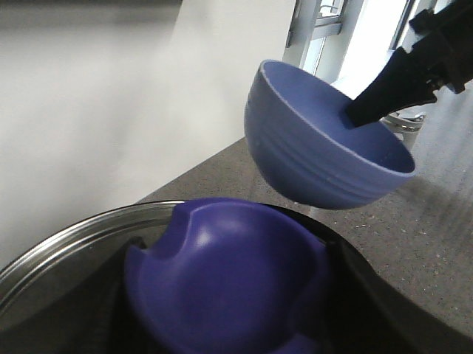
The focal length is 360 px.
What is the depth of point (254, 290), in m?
0.106
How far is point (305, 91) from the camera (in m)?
0.353
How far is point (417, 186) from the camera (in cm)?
72.9
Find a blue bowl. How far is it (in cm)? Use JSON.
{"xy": [324, 162], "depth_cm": 23.6}
